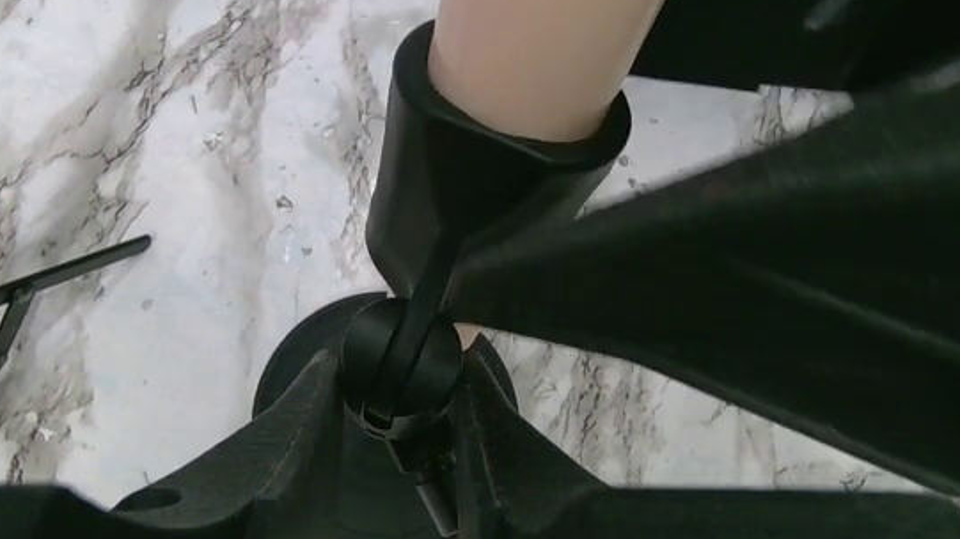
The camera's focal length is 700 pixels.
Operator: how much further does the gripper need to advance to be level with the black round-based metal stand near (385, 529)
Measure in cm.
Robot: 2.2 centimetres.
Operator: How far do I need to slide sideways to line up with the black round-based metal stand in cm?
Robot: 1.3 centimetres to the left.
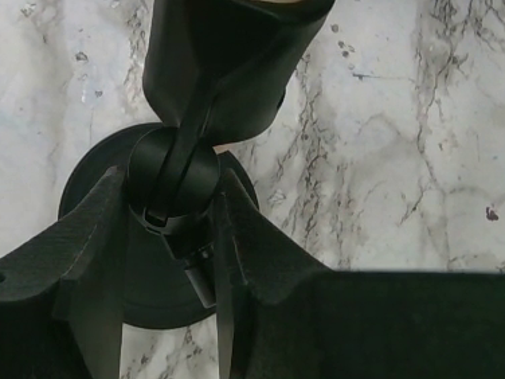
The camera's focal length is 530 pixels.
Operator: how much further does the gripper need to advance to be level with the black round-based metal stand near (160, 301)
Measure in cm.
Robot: 2.2 centimetres.
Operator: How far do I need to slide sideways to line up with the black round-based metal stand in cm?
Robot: 1.2 centimetres to the left.
